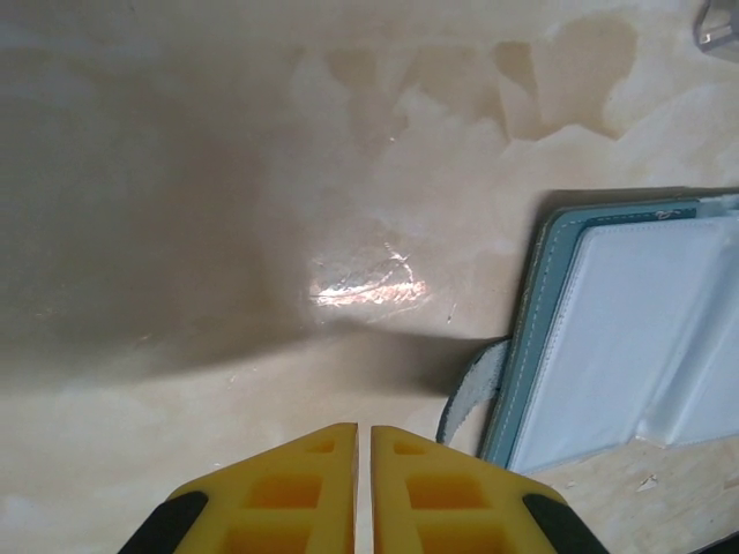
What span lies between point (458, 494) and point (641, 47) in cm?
10.8

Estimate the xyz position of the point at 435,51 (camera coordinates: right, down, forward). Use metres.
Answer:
(0.015, -0.045, 0.089)

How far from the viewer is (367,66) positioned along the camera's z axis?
8.5cm

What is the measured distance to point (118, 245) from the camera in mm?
83

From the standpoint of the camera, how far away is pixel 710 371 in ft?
0.509

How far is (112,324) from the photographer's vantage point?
0.294 feet

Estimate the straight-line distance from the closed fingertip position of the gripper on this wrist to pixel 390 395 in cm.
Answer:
3.5

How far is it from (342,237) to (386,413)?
2.28 inches

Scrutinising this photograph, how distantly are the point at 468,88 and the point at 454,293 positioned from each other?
50 mm

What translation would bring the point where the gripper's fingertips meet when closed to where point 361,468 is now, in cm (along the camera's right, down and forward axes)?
(-0.1, 2.3, 4.4)

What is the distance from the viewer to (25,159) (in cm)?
7.2

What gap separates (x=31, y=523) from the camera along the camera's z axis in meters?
0.103

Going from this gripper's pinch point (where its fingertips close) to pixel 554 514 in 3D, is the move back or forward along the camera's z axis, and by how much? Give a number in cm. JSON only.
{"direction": "back", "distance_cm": 3.4}

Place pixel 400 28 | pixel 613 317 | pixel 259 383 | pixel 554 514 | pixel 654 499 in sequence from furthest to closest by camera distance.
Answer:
pixel 654 499 > pixel 613 317 > pixel 259 383 > pixel 400 28 > pixel 554 514

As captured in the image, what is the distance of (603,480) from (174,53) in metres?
0.231

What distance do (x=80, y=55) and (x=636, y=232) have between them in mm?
132

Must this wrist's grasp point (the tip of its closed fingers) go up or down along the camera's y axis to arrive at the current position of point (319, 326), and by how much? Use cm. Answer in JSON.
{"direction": "up", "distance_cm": 2.4}

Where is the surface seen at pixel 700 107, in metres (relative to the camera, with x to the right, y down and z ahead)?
(0.092, -0.047, 0.122)

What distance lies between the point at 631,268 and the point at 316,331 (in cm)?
9.0

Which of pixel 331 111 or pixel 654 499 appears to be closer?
pixel 331 111

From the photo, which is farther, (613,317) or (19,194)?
(613,317)

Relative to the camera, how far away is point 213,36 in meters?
0.074

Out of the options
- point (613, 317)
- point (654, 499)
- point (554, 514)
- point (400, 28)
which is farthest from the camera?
point (654, 499)

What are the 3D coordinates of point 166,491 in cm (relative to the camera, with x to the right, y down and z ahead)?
(-4.9, 5.3, 11.4)

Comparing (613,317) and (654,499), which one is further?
(654,499)

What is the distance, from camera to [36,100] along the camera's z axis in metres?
0.069

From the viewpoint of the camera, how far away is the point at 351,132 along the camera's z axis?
0.090 m
